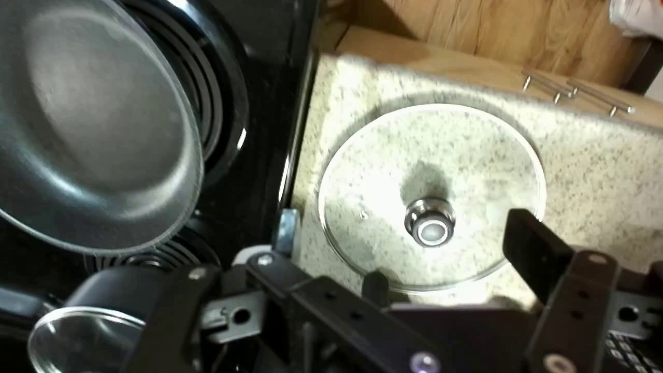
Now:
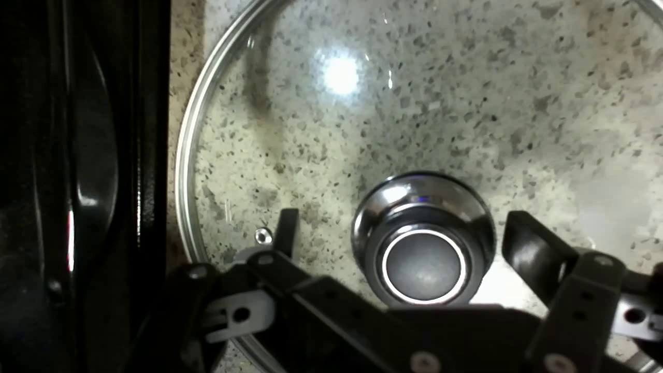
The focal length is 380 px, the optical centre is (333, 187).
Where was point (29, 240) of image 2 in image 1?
[253, 219]
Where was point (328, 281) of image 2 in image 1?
on the gripper
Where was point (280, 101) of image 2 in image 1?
[355, 157]
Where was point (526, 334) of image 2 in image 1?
on the gripper
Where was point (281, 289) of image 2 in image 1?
on the gripper
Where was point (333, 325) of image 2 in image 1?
on the gripper
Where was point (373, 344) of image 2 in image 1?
on the gripper
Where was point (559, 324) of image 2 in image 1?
on the gripper
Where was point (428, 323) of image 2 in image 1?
on the gripper
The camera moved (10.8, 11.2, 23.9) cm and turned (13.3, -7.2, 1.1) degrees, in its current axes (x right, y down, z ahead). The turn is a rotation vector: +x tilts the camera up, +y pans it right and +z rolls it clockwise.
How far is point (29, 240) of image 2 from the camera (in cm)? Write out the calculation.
Match in image 1: (253, 219)
Lens distortion: small
With the camera's turn undone = (253, 219) rotated by (-13.3, 7.2, -1.1) degrees = (301, 311)
Shift in x = 301 - 29 = 272 px
Pixels from centre = 301 - 333 = -32 px
Depth = (focal length × move right - pixels from centre × move ahead) / shift = (380 × 10.8 - (-32) × 23.9) / 272 = (4104 - (-764.8)) / 272 = 4868.8 / 272 = 17.9 cm
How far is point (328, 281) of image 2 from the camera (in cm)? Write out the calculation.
Match in image 1: it moves with the camera, so can't triangulate
Depth by eye ≈ 9.7 cm
